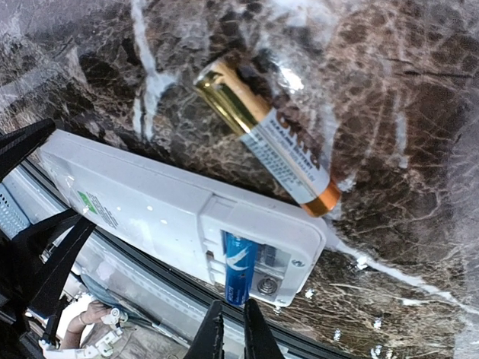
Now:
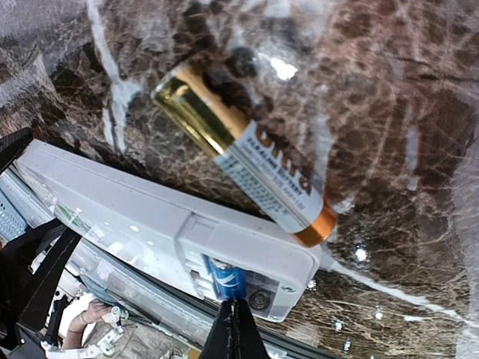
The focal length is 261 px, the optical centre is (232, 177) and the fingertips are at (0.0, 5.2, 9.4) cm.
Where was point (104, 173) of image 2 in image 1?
[130, 159]
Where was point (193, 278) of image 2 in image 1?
[207, 260]
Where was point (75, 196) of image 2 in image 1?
[101, 180]
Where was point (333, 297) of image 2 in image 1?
[337, 280]
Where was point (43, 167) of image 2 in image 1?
[68, 154]
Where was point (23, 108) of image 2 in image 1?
[48, 99]
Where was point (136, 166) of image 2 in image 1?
[161, 153]
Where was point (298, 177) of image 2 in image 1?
[309, 155]
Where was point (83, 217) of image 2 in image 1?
[104, 202]
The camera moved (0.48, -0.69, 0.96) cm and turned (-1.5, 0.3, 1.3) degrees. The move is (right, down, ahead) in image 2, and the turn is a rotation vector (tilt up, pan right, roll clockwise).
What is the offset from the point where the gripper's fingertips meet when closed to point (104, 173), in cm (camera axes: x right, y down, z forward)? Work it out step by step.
In image 1: (130, 159)
Lens distortion: too large to triangulate
Depth ~ 7.8 cm
Right of the camera ~ -4.2 cm
Down from the camera ~ -0.1 cm
Offset = (right, down, depth) - fingertips = (-4.2, -0.1, 7.8) - (0.0, 5.2, 9.4) = (-4.2, -5.3, -1.6) cm
Is that point where the fingertips would close? no
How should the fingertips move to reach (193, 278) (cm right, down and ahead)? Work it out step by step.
In image 1: (207, 260)
Lens distortion: too large to triangulate
Depth ~ 8.3 cm
Right of the camera ~ -1.3 cm
Down from the camera ~ 3.4 cm
Offset = (right, down, depth) - fingertips = (-1.3, 3.4, 8.3) - (0.0, 5.2, 9.4) = (-1.3, -1.8, -1.1) cm
Is that point where the fingertips would close? no
